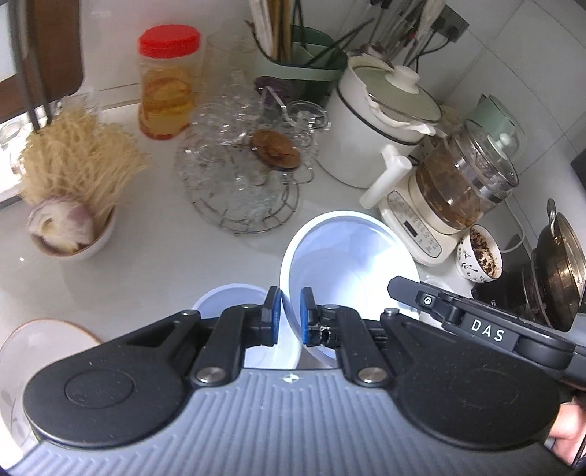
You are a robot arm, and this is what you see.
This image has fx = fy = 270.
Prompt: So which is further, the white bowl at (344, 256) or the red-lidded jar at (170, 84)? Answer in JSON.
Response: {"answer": "red-lidded jar"}

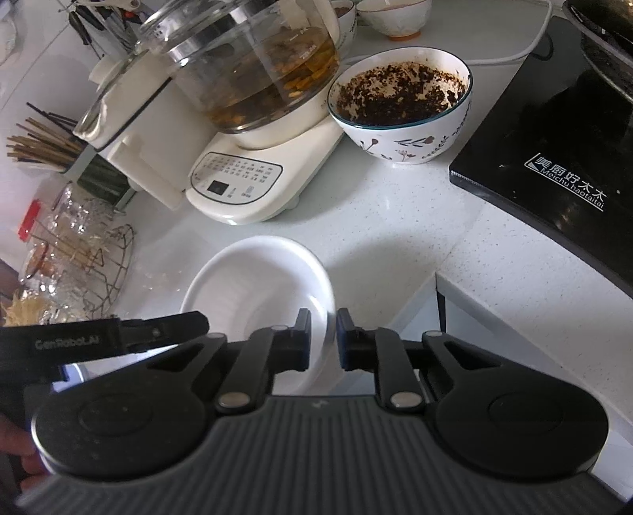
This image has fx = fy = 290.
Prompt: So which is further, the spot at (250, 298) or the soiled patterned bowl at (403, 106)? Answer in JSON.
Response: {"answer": "soiled patterned bowl at (403, 106)"}

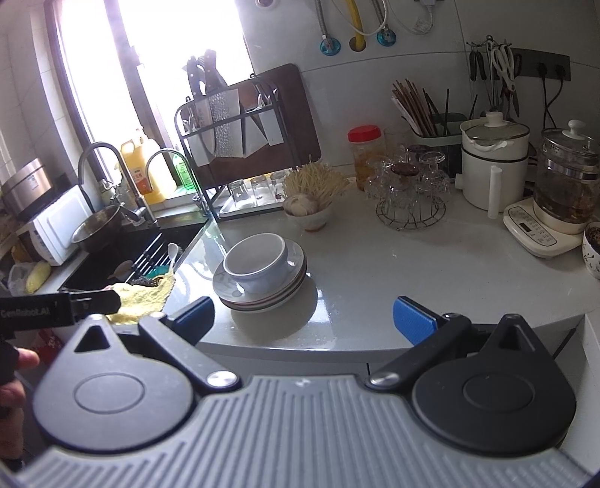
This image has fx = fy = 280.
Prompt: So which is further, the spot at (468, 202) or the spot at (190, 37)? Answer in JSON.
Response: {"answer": "spot at (190, 37)"}

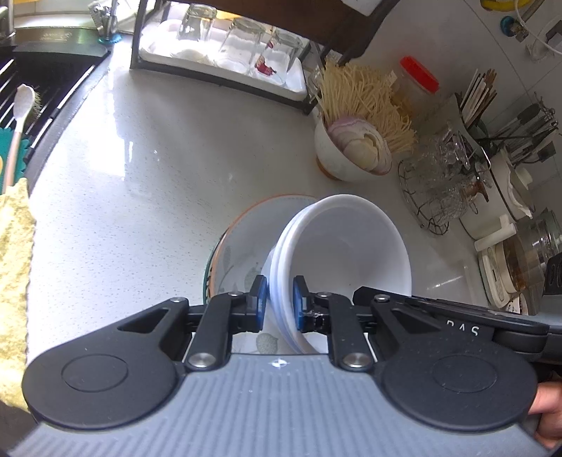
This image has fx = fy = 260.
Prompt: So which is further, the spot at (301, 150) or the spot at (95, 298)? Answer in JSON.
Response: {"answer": "spot at (301, 150)"}

